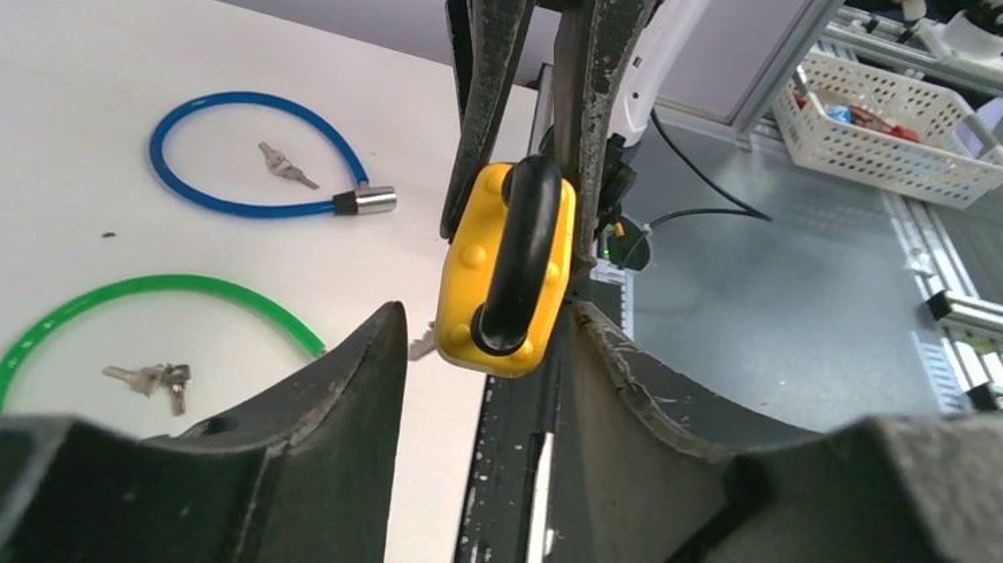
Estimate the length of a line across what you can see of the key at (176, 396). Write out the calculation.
Actual span ≈ 3.8 cm
Opposite edges: (176, 365), (176, 414)
Span in pixels = 414 - 365 = 49 px
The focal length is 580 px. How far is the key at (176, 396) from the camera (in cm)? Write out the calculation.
Depth = focal length * actual span / span in pixels = 580 * 3.8 / 49 = 45.0 cm
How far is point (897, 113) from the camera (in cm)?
91.6
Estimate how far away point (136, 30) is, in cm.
68.8
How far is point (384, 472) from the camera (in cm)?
11.4
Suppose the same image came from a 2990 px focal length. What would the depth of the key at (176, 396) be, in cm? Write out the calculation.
Depth = focal length * actual span / span in pixels = 2990 * 3.8 / 49 = 231.9 cm
